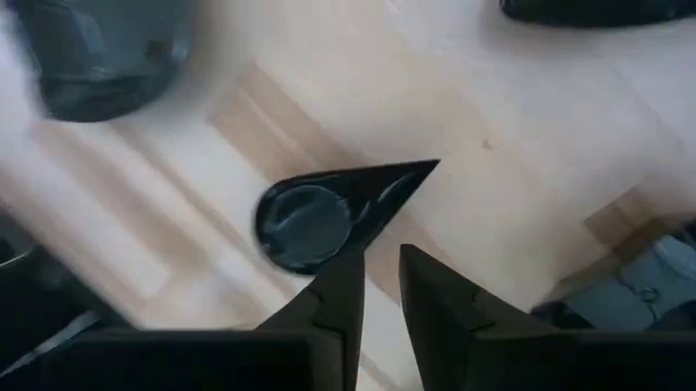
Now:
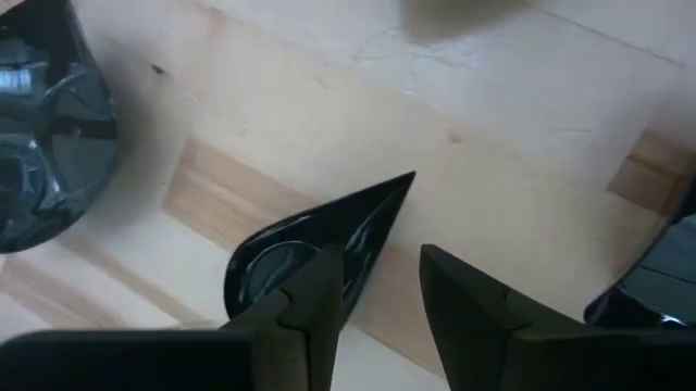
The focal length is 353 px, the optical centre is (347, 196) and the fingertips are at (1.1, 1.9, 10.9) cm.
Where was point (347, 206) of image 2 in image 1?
[379, 174]
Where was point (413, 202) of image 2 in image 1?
[431, 184]
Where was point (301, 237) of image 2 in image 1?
[328, 186]
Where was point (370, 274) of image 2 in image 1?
[381, 232]
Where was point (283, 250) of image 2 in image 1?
[311, 192]
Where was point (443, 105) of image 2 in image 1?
[487, 112]
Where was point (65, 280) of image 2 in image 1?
[104, 154]
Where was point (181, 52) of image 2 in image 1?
out of view
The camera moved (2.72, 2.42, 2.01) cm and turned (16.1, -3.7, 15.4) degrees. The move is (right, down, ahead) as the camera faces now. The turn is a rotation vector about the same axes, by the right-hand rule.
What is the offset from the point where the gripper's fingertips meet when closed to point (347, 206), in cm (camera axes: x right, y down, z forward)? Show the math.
Match in image 1: (379, 174)
Lens distortion: small
Corrected for the turn = (379, 174) rotated by (-16.1, 3.7, -15.4) degrees = (409, 262)
Disparity in x = 409 − 347 = 62 px
Pixels from centre = 409 − 347 = 62 px
Depth = (focal length × move right − pixels from centre × move ahead) ÷ disparity = (353 × 2.72 − 62 × 2.01) ÷ 62 = (960.16 − 124.62) ÷ 62 = 835.54 ÷ 62 = 13.5 cm
Right of the camera = (x − centre x) × depth ÷ focal length = (347 − 347) × 13.5 ÷ 353 = 0.0 cm
Down from the camera = (y − centre y) × depth ÷ focal length = (206 − 196) × 13.5 ÷ 353 = 0.4 cm
Offset = (right, down, depth) − fingertips = (0.0, 0.4, 13.5) − (1.1, 1.9, 10.9) = (-1.1, -1.5, 2.6) cm
Would closing now pinch that exact spot? no
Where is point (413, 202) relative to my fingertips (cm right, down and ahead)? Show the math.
Match in image 1: (431, 184)
Lens distortion: small
Corrected for the turn = (431, 184) rotated by (-16.1, 3.7, -15.4) degrees = (465, 258)
Disparity in y = 258 − 202 = 56 px
Pixels from centre = 258 − 196 = 62 px
Depth = (focal length × move down − pixels from centre × move ahead) ÷ disparity = (353 × 2.42 − 62 × 2.01) ÷ 56 = (854.26 − 124.62) ÷ 56 = 729.64 ÷ 56 = 13.0 cm
Right of the camera = (x − centre x) × depth ÷ focal length = (413 − 347) × 13.0 ÷ 353 = 2.4 cm
Down from the camera = (y − centre y) × depth ÷ focal length = (202 − 196) × 13.0 ÷ 353 = 0.2 cm
Offset = (right, down, depth) − fingertips = (2.4, 0.2, 13.0) − (1.1, 1.9, 10.9) = (1.3, -1.7, 2.1) cm
Would closing now pinch that exact spot? no
